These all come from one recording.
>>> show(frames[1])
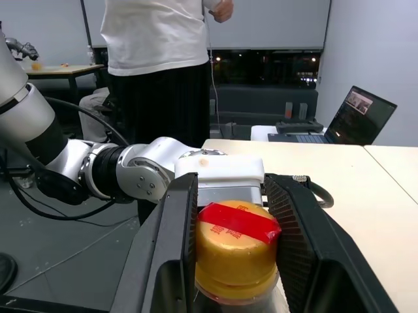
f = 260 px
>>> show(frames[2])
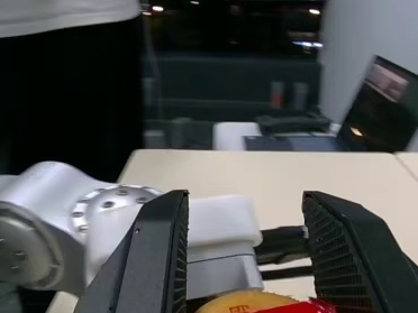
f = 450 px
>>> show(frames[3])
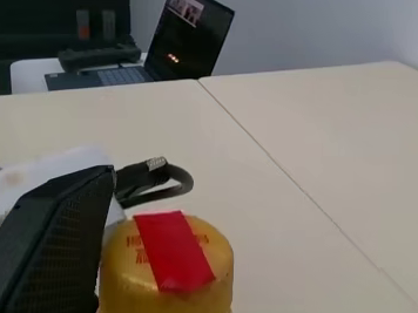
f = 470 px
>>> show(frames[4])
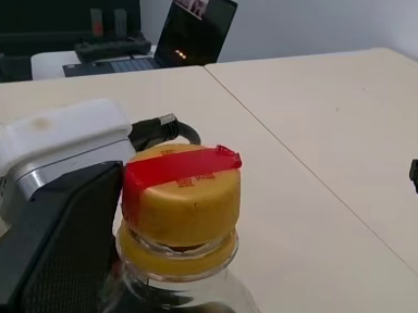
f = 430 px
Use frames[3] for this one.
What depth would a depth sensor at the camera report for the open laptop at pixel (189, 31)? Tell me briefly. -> About 36.6 inches.
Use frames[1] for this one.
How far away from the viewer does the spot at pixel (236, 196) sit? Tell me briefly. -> Approximately 4.8 inches.
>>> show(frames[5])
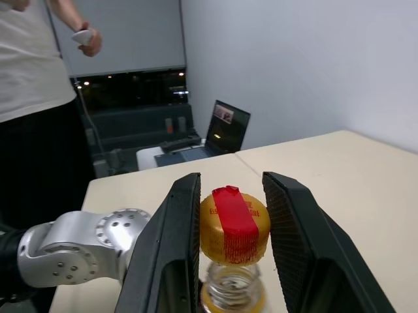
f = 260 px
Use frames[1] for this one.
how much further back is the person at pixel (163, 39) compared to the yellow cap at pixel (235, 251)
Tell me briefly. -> Roughly 29.3 inches.
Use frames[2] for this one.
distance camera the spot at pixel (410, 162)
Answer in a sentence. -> The spot at pixel (410, 162) sits about 25.6 inches away.
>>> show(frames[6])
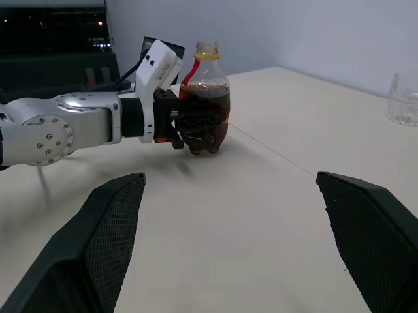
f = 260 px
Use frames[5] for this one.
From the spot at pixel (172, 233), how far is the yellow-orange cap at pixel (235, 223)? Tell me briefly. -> Roughly 1.0 inches in a straight line.
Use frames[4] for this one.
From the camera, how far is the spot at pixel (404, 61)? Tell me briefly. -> Around 29.4 inches.
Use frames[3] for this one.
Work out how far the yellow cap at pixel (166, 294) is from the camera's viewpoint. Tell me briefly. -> 3.6 inches, roughly.
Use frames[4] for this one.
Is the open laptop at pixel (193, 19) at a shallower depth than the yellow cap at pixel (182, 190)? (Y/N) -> N
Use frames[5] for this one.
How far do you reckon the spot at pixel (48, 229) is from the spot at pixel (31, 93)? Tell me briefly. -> roughly 24.9 inches
